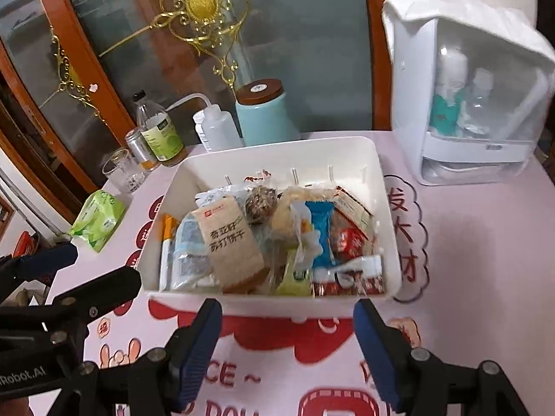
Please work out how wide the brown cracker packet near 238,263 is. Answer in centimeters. 5.8 cm.
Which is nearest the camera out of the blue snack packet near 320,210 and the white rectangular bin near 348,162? The blue snack packet.
